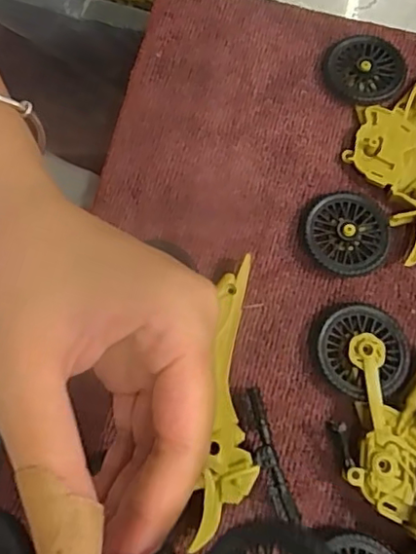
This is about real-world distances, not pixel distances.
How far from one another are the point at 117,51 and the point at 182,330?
0.33m

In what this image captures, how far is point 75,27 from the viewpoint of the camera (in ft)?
1.33

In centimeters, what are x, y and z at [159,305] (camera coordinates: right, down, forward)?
(-1.3, 0.6, 16.4)

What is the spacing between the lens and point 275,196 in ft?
0.87

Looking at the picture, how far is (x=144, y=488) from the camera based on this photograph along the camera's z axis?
0.17 meters

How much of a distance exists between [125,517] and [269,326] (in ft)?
0.37

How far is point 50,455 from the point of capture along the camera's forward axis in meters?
0.15

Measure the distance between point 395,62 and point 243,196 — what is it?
0.10 metres

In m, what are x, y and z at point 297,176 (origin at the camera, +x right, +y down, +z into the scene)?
(0.042, -0.048, 0.268)

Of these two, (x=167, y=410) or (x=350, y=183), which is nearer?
(x=167, y=410)

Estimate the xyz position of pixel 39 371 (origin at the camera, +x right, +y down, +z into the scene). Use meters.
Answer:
(-0.044, 0.023, 0.156)

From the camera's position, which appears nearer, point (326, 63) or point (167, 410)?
point (167, 410)

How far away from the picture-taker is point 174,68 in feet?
0.90

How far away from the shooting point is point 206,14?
0.28m

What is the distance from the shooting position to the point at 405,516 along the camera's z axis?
234mm

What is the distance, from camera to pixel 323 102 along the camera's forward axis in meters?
0.27

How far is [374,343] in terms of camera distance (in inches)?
9.55

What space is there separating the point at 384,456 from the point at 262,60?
181mm

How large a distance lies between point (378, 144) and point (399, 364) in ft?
0.32

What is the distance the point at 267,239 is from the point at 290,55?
0.10m
